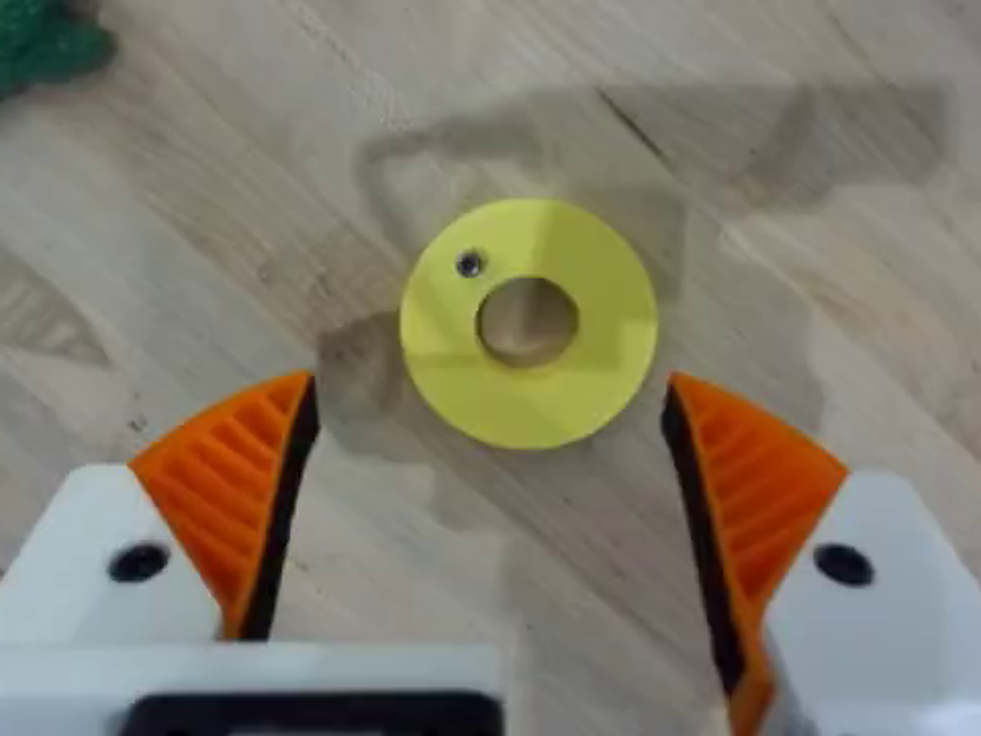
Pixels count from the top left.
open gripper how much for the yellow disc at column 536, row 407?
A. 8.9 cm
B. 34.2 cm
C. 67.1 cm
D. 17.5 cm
A. 8.9 cm
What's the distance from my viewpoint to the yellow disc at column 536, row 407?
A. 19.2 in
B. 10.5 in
B. 10.5 in
